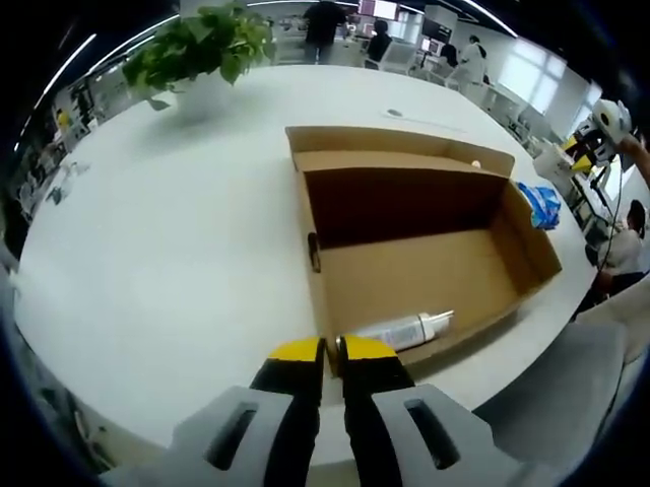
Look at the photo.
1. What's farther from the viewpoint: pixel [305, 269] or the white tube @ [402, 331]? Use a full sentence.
Of pixel [305, 269] and the white tube @ [402, 331], the more remote from the camera is pixel [305, 269].
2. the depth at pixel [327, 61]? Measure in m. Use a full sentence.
The depth of pixel [327, 61] is 2.00 m.
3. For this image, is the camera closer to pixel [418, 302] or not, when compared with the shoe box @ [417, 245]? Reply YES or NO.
YES
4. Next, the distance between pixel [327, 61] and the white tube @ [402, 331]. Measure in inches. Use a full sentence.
Measured point to point, pixel [327, 61] and the white tube @ [402, 331] are 118 in apart.
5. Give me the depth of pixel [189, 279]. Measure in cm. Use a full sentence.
In this image, the depth of pixel [189, 279] is roughly 20 cm.
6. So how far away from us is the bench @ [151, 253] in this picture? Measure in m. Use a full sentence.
In this image, the depth of the bench @ [151, 253] is roughly 0.21 m.
